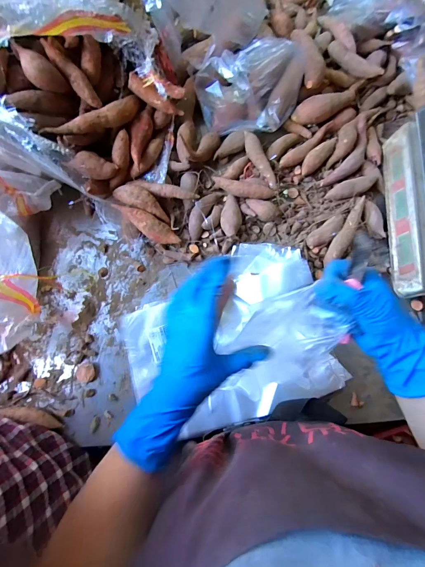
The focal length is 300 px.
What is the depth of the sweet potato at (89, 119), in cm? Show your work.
Endpoints: (41, 132), (135, 96)
True size ≈ 17.0 cm
Size in pixels = √((135 − 41)² + (132 − 96)²) = 101 px
Distance from the camera = focal length × true size / size in pixels = 300 × 17.0 / 101 = 50.5 cm
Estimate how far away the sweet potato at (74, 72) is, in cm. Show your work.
Endpoints: (43, 38), (98, 108)
True size ≈ 14.2 cm
Size in pixels = √((98 − 43)² + (108 − 38)²) = 89 px
Distance from the camera = focal length × true size / size in pixels = 300 × 14.2 / 89 = 47.9 cm
